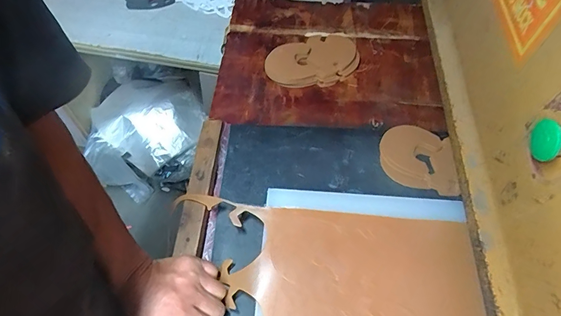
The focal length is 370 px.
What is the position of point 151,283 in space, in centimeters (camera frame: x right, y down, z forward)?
(-15.1, 14.7, 43.4)

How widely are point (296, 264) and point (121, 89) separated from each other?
3.835 ft

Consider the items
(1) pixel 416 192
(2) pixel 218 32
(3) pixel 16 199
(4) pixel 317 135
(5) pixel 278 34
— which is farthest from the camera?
(2) pixel 218 32

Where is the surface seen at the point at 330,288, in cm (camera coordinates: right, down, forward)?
(6.3, 16.5, 46.6)

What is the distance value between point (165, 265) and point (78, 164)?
16.0cm

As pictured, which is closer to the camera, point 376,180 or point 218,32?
point 376,180

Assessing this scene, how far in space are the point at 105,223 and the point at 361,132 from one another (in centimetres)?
41.2

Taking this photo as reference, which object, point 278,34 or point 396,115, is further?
point 278,34

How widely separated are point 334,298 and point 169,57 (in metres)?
0.729

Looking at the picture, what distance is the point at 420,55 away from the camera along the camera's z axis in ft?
2.357

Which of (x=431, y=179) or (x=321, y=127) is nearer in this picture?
(x=431, y=179)

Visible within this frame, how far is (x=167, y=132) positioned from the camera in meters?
1.298

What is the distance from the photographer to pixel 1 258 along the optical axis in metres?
0.250

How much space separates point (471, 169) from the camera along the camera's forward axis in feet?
1.599

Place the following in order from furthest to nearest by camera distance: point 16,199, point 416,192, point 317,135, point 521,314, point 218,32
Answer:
point 218,32
point 317,135
point 416,192
point 521,314
point 16,199

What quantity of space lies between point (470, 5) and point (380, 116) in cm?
21.5

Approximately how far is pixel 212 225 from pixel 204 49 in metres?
0.547

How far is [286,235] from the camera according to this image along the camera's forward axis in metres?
0.503

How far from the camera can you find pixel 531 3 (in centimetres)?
40.2

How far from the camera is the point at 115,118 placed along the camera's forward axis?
130.5 cm

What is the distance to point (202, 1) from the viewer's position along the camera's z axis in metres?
1.034

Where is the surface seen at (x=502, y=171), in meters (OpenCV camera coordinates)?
(0.260, 0.016, 0.432)

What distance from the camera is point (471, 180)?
1.580 ft
